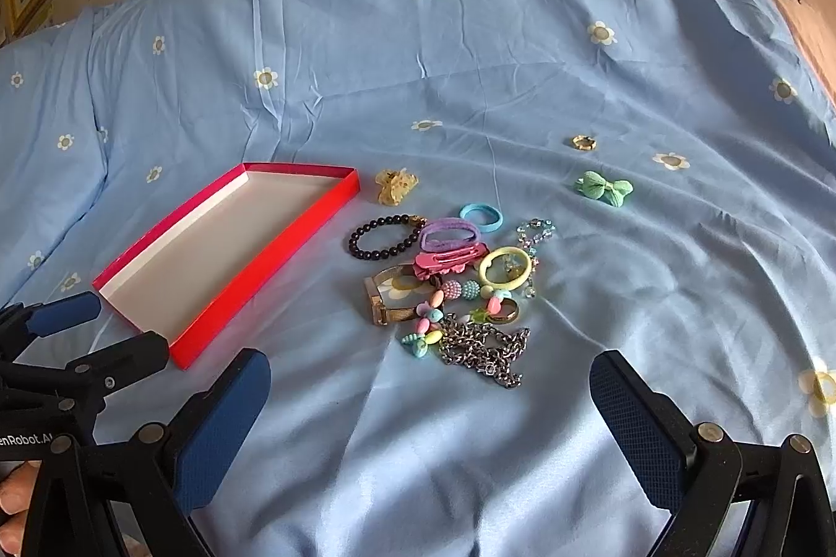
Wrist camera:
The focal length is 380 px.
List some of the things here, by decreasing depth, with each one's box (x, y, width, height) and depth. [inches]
- red open box: [93, 163, 267, 205]; 13.7 in
- green bow hair clip: [575, 171, 59, 36]; 12.3 in
- colorful bead bracelet: [516, 218, 39, 80]; 12.2 in
- purple hair tie: [420, 217, 61, 36]; 12.2 in
- pink hair clip: [413, 243, 76, 37]; 11.0 in
- gold metal bracelet: [364, 264, 53, 62]; 9.9 in
- silver metal chain: [441, 314, 89, 75]; 8.7 in

